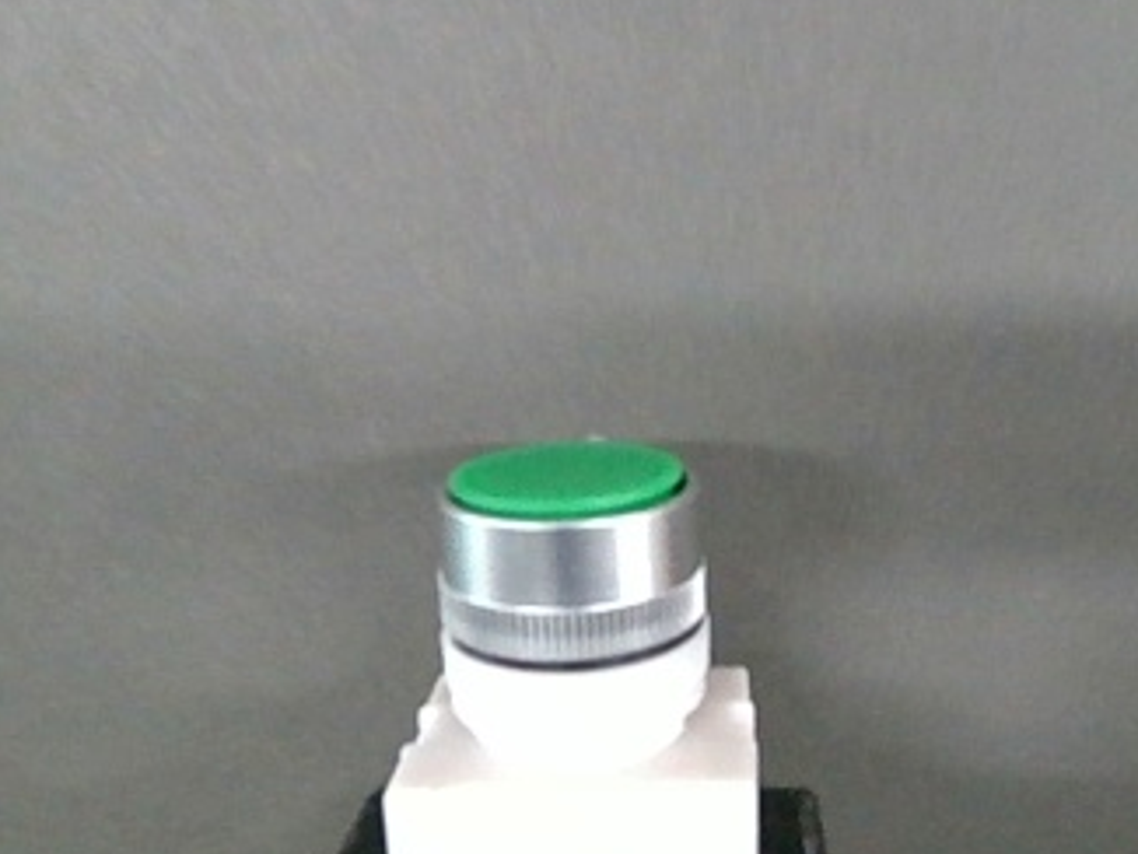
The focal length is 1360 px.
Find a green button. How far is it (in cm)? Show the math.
Pixel: (572, 477)
Edge pixels: (449, 481), (684, 481)
Span in the image = 684 - 449 = 235 px
Real span: about 2.5 cm
Depth = focal length * real span / span in the image = 1360 * 2.5 / 235 = 14.5 cm
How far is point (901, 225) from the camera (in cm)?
16.4
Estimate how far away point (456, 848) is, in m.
0.136
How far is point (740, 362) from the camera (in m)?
0.168
